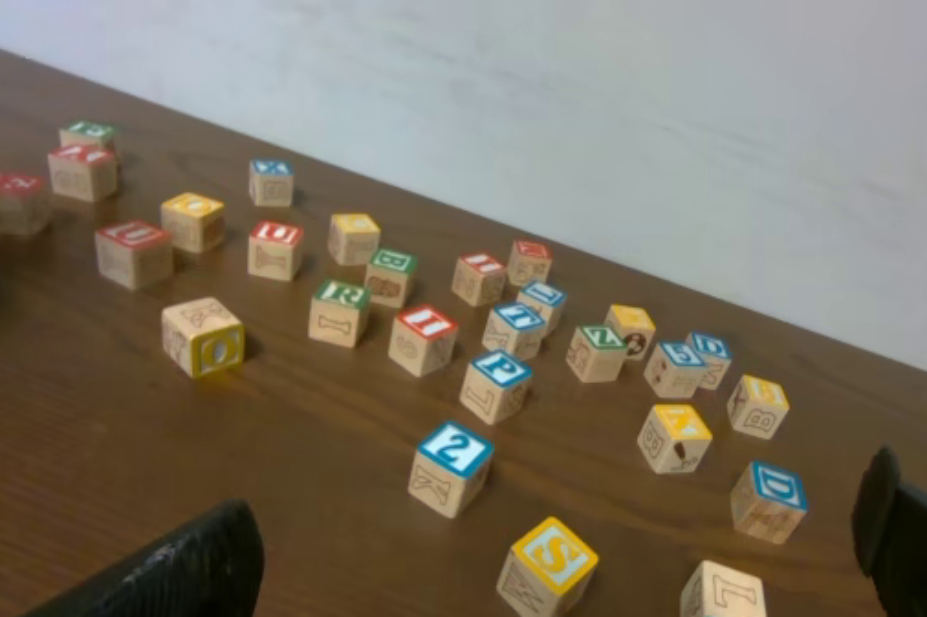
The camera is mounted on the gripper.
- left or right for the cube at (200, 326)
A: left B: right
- A
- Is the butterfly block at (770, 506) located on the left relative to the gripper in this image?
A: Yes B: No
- B
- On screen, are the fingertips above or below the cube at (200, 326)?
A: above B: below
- B
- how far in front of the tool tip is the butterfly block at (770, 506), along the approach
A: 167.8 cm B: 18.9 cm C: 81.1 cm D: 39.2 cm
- B
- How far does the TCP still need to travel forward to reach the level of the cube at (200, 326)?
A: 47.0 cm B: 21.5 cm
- B
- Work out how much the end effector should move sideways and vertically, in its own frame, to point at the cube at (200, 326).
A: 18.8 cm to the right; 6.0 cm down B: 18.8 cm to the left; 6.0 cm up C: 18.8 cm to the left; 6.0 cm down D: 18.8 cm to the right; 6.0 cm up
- C
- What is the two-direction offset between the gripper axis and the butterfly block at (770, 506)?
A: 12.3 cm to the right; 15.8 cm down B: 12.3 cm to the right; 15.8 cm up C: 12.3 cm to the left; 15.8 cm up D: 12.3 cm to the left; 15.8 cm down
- A
